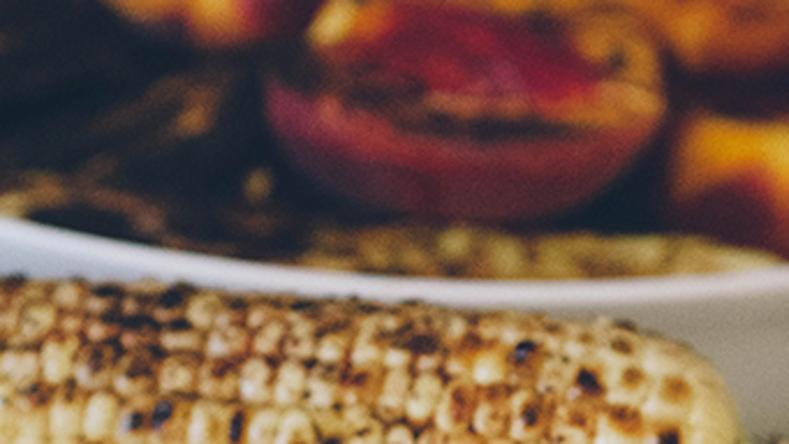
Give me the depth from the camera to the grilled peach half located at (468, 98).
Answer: 47.0 centimetres
